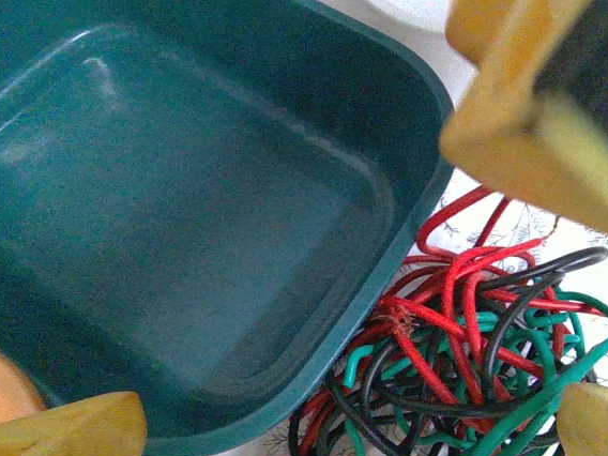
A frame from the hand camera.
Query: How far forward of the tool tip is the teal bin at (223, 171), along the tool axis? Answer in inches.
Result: 5.3 inches.
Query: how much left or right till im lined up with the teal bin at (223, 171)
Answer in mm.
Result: 61 millimeters to the left.
